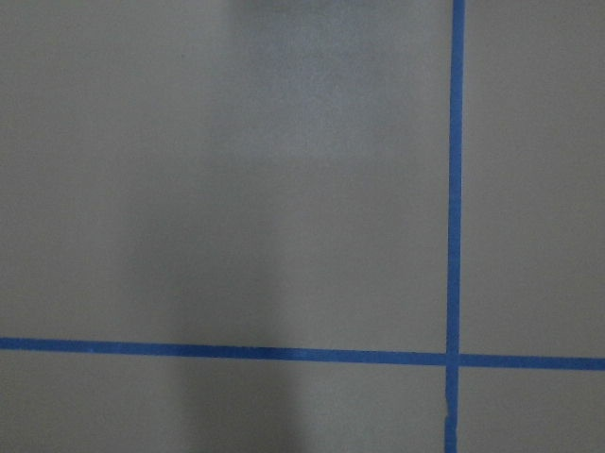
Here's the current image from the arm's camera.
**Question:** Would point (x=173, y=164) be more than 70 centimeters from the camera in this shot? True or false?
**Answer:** false

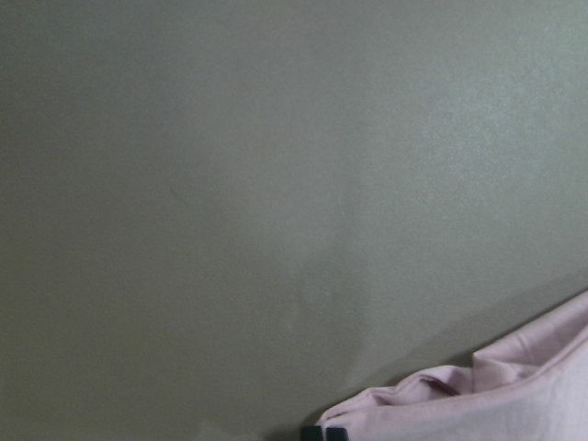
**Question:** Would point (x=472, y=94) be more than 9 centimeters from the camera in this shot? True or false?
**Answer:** true

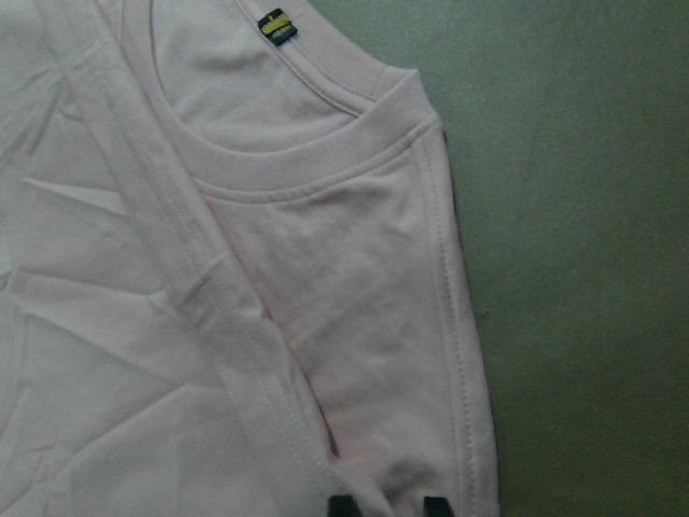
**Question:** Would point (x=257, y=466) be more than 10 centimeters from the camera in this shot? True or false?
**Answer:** true

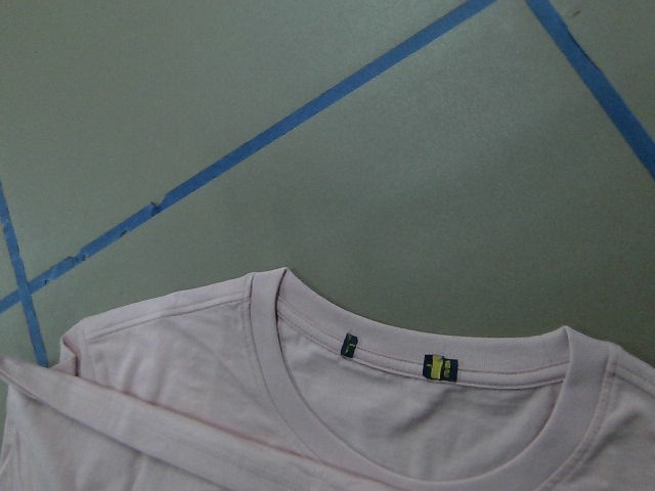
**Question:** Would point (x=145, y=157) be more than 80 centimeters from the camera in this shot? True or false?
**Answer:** false

